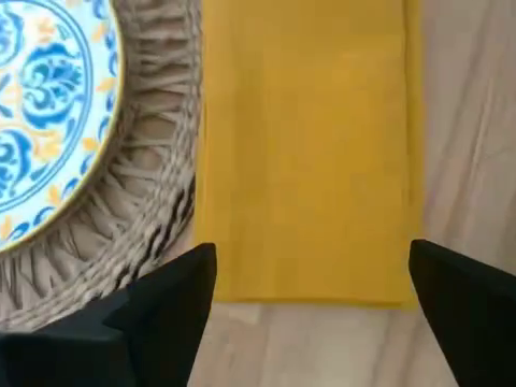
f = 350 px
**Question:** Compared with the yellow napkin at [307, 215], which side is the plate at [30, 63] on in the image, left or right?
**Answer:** left

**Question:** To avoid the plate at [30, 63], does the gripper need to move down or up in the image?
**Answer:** down

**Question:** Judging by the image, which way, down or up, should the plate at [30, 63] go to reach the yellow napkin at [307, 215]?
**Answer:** down

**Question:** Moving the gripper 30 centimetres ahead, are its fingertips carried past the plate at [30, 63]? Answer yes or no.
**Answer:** Yes.

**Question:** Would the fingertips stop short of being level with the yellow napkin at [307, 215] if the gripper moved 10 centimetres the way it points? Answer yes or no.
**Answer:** No.

